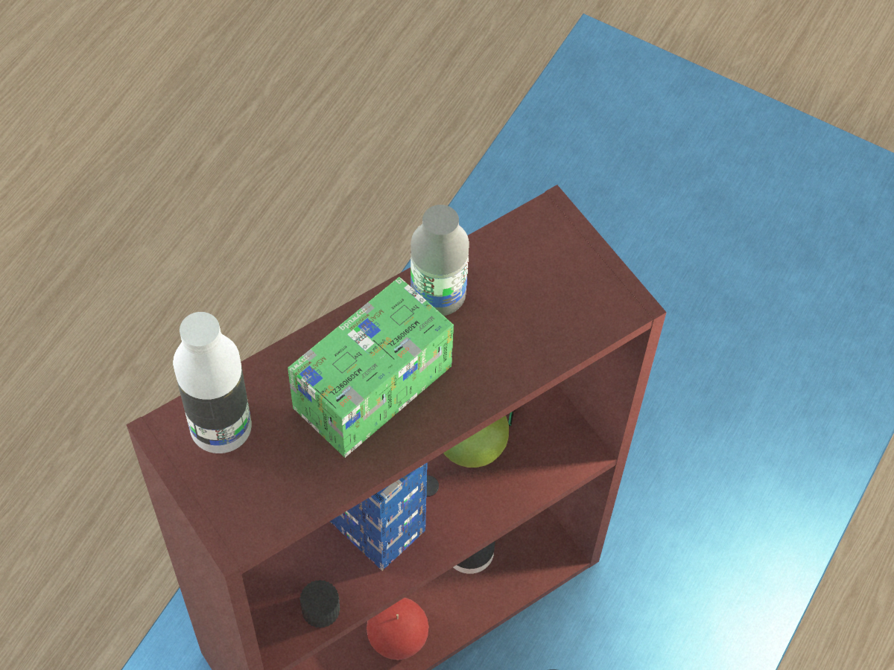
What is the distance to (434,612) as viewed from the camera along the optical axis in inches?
74.44

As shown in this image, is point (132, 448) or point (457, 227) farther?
point (132, 448)

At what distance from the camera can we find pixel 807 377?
2.072 m

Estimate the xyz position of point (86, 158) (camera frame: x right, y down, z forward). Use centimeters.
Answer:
(-67.0, -32.7, 304.2)

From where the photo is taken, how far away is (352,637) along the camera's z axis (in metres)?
1.874

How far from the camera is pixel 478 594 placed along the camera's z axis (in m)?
1.903

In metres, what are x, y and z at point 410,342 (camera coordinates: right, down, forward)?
(-0.030, 0.006, 1.334)

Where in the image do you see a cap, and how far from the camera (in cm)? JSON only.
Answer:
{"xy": [319, 604], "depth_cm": 156.3}

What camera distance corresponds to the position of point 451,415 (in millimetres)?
1384

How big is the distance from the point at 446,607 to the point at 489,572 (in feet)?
0.215

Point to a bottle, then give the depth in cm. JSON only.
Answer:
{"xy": [211, 385], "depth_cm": 126.2}

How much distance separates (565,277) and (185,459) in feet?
1.212

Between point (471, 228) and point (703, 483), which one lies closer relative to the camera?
point (703, 483)

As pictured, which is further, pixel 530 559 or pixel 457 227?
pixel 530 559

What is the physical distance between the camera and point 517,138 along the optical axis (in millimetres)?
2248

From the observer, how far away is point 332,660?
186.0cm

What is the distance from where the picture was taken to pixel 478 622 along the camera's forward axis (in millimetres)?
1886

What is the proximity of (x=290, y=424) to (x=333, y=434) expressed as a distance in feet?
0.167

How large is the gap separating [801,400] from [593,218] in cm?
36.8
